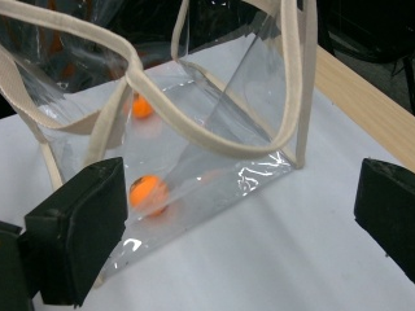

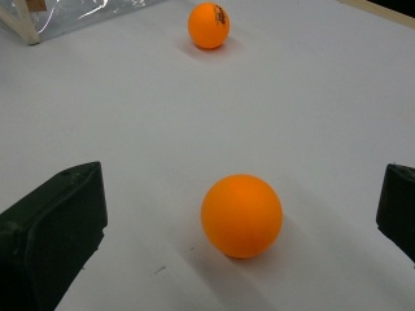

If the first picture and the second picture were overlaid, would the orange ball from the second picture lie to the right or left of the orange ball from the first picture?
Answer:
right
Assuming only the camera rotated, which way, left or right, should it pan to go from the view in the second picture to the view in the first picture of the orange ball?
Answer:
right
